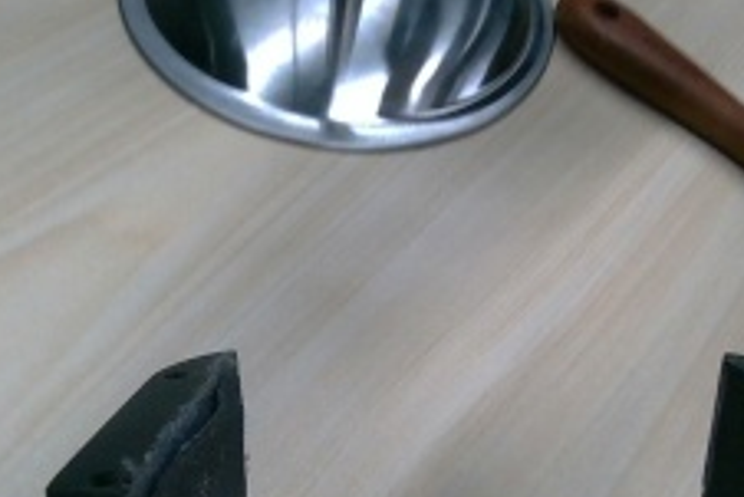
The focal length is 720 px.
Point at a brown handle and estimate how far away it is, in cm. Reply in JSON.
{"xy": [607, 34], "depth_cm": 24.0}
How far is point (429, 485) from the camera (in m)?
0.170
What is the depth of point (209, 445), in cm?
8.6
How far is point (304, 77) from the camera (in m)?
0.217
